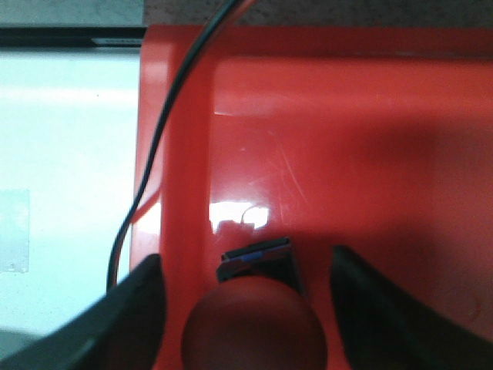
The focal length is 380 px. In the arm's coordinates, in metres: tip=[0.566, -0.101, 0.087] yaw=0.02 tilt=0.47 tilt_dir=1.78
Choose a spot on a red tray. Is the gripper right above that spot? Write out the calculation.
Red tray: at (324, 138)
Where the gripper would land: (253, 280)
Gap right in the picture ≈ 0.029 m
Gap up in the picture ≈ 0.054 m
Picture right, in the arm's axes = (cos(yaw), sin(yaw)) = (cos(0.02), sin(0.02)) = (1.000, 0.020)
Picture up, in the arm's axes = (-sin(yaw), cos(yaw)) = (-0.020, 1.000)
Move = gap right * picture right + gap up * picture up = 0.029 * (1.000, 0.020) + 0.054 * (-0.020, 1.000) = (0.028, 0.055) m
New position = tip + move = (0.566, -0.101) + (0.028, 0.055) = (0.594, -0.046) m
Distance to move = sqrt(0.028^2 + 0.055^2) = 0.062 m
Lined up (within 0.02 m)? 0.062 >= 0.02, so no
